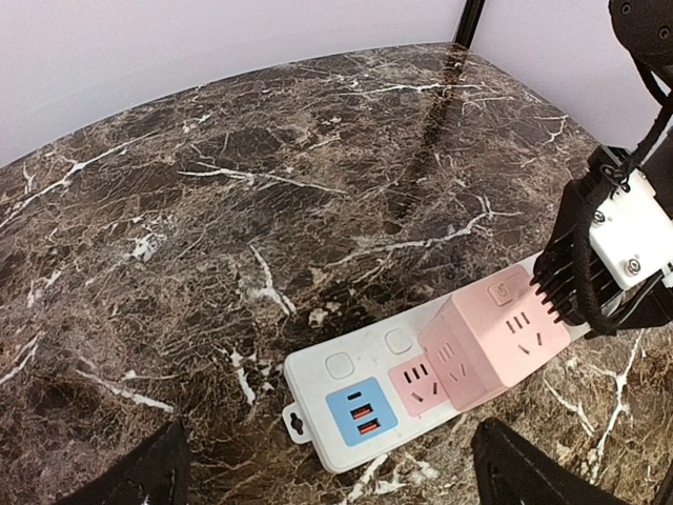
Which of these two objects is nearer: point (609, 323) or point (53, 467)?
point (609, 323)

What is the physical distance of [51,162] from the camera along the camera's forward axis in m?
0.335

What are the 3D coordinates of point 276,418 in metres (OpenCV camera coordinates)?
(-0.034, 0.107, 0.217)

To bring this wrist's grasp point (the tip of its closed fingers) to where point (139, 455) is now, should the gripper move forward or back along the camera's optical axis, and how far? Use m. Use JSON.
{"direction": "back", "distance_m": 0.024}

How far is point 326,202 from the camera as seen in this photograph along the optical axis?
13.04 inches

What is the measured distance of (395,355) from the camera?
0.716 ft

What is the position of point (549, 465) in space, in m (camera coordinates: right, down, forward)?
(0.050, 0.048, 0.061)

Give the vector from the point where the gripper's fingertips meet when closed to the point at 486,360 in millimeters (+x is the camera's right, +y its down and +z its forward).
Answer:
(77, -1, 71)

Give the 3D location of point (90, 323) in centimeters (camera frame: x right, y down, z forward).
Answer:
(-18.5, 5.4, 23.6)

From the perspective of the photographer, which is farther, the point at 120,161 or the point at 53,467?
the point at 120,161

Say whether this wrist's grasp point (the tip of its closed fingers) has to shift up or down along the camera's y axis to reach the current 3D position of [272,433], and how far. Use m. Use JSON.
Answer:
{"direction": "down", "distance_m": 0.061}

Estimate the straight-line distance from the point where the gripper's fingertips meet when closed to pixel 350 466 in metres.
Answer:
0.108

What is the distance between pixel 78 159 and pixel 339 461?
406mm

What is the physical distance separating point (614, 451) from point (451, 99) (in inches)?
19.35

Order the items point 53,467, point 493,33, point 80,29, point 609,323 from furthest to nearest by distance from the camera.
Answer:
point 493,33 → point 80,29 → point 53,467 → point 609,323

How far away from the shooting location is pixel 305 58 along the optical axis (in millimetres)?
542

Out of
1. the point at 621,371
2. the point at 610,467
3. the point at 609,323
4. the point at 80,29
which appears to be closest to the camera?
the point at 609,323

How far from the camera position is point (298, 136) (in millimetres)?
388

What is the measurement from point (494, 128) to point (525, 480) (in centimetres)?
49.1

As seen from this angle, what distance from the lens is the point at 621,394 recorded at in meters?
0.237

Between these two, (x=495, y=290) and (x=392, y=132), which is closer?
(x=495, y=290)

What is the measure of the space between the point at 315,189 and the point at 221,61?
0.292 m

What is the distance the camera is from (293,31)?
0.492 m

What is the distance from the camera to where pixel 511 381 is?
0.506 ft

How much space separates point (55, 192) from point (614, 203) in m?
0.460

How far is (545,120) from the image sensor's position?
1.651 feet

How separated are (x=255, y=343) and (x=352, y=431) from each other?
3.74 inches
